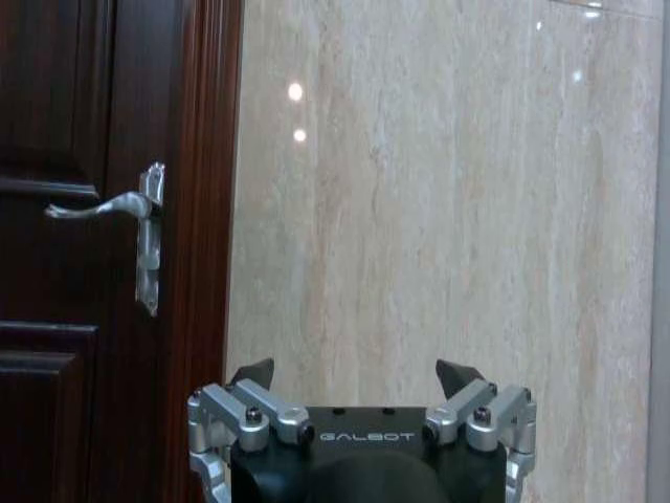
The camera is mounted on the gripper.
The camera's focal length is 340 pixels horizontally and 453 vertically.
Operator: Does the surface at (8, 243) appear closer to the camera than the surface at (507, 408) in this picture?
Robot: No
Operator: Estimate how far from the lens the surface at (476, 183) is. [cm] Tell me briefly.
Robot: Depth: 38.5 cm.
Operator: Quick one: the surface at (120, 182) or the surface at (345, 211), which is farther out from the camera? Tell me briefly.
Robot: The more distant is the surface at (120, 182).
Operator: Work out how far the surface at (345, 301) is from the camera's viewpoint. [cm] Tell me briefly.
Robot: 37.6 cm, roughly.
Operator: Find out if the surface at (238, 329) is farther than 60 cm from the camera
Robot: No
